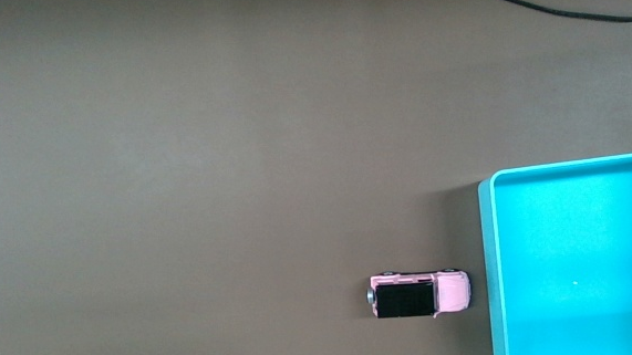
In this picture, how far from the camera is the pink jeep toy (centimetres)?
I'd say 52.8 centimeters.
How wide is the pink jeep toy, so I know how far to open the claw (centimetres)?
5.2 centimeters or so.
What is the longest dimension of the pink jeep toy (centimetres)?
Best guess, 13.1 centimeters.
